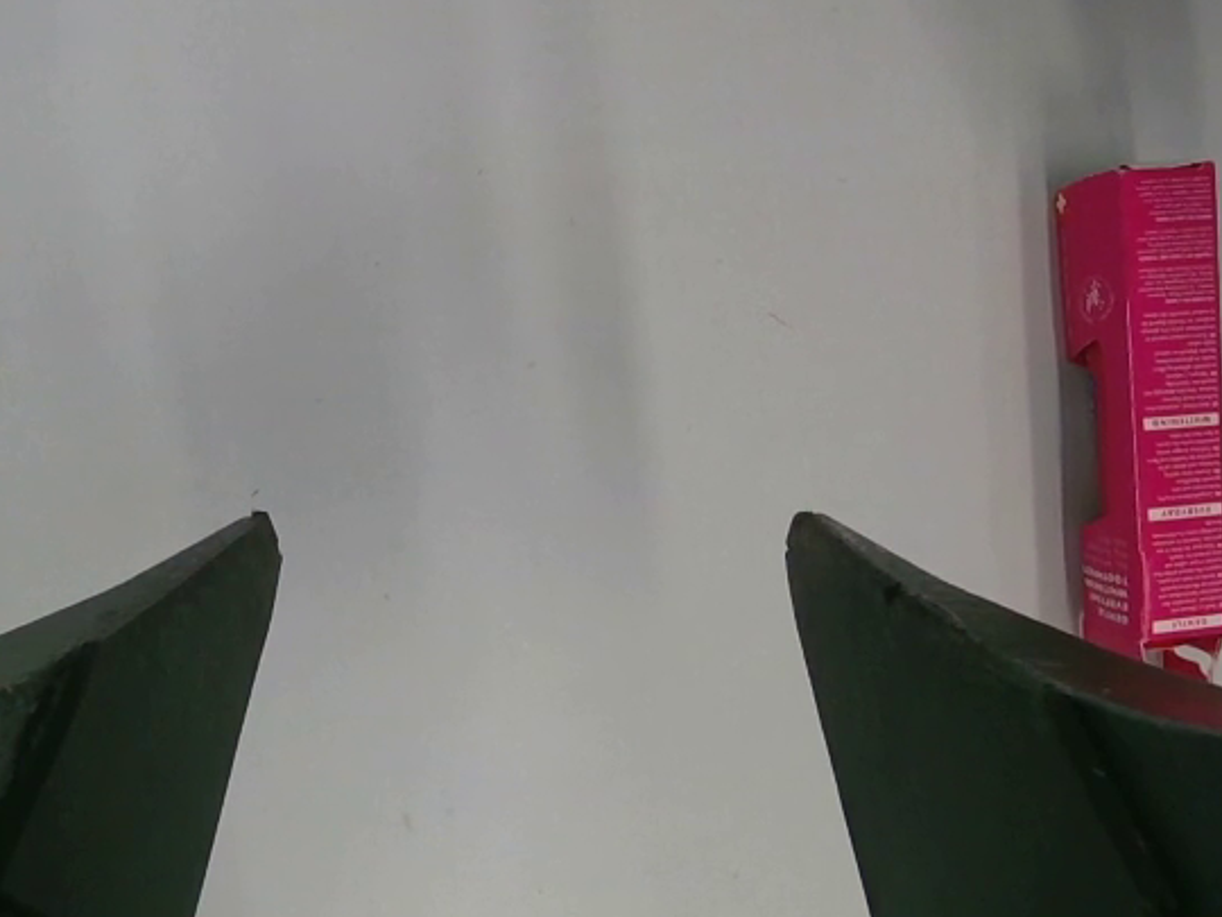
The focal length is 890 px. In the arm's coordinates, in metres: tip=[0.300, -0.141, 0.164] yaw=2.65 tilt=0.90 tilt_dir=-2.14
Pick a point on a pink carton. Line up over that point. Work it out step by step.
Pink carton: pixel (1137, 227)
Spot straight below the gripper: (492, 490)
Offset right in the picture ≈ 0.205 m
Offset up in the picture ≈ 0.083 m
Picture right, in the arm's axes = (cos(yaw), sin(yaw)) = (cos(2.65), sin(2.65)) = (-0.882, 0.472)
Picture up, in the arm's axes = (-sin(yaw), cos(yaw)) = (-0.472, -0.882)
Move = offset right · picture right + offset up · picture up = 0.205 · (-0.882, 0.472) + 0.083 · (-0.472, -0.882) = (-0.220, 0.024) m
Target = tip + move = (0.300, -0.141) + (-0.220, 0.024) = (0.080, -0.117) m
Distance to move = √((-0.220)² + 0.024²) = 0.221 m
Lined up before the move (within 0.02 m)? 0.221 ≥ 0.02, so no
